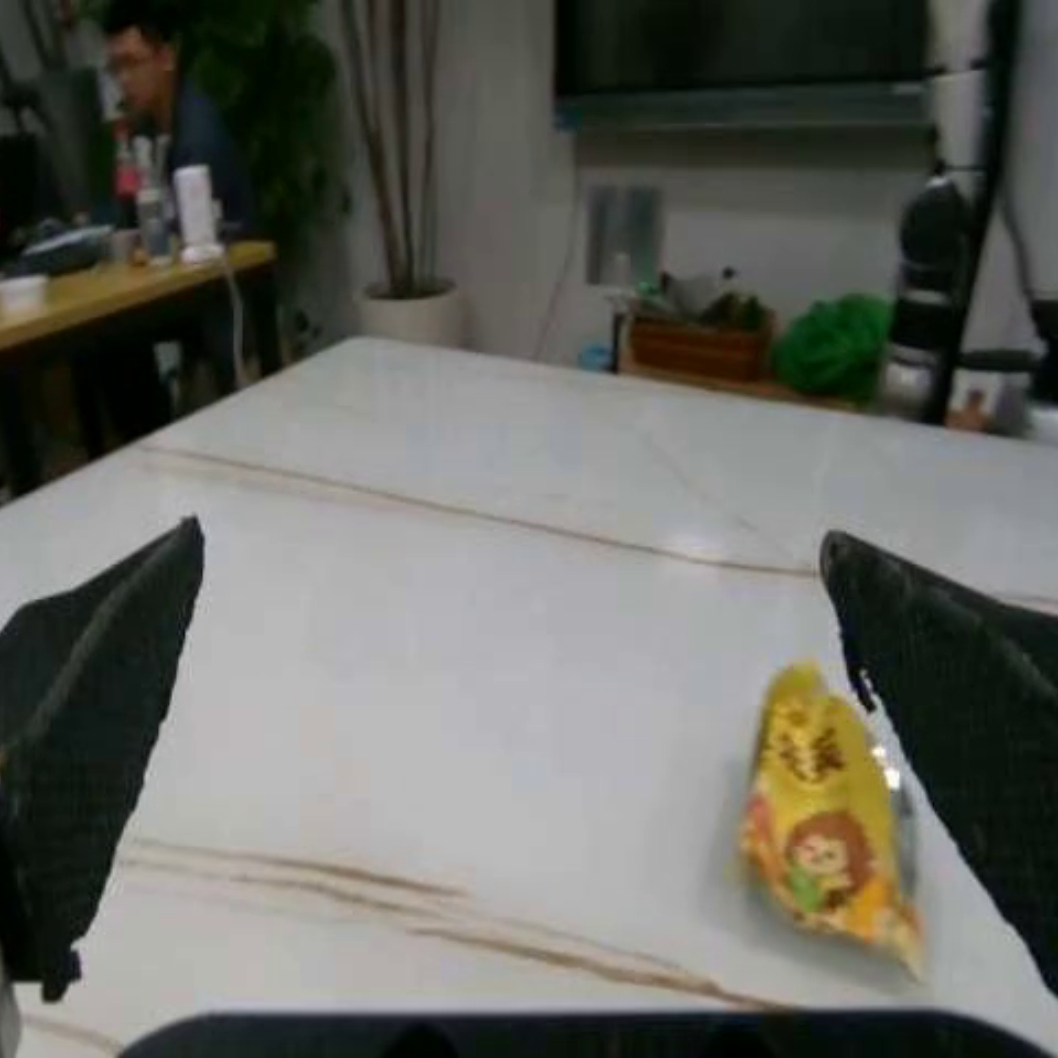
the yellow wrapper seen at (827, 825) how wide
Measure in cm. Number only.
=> 6.3
